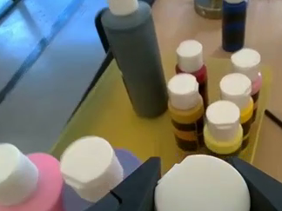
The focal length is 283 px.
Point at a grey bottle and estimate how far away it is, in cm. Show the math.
Position in the image: (134, 49)
Opposite edges: (113, 53), (158, 43)
Span in pixels = √((158 - 113)² + (53 - 43)²) = 46 px
Actual span ≈ 4.7 cm
Depth = focal length · actual span / span in pixels = 283 · 4.7 / 46 = 28.9 cm
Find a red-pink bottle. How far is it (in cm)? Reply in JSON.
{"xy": [201, 200], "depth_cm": 7.9}
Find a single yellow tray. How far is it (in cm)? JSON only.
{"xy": [88, 110], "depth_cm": 33.0}
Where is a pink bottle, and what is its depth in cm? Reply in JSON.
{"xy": [8, 182], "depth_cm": 14.3}
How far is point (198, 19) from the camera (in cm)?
49.0
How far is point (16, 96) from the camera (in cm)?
170.5
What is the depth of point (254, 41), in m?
0.433
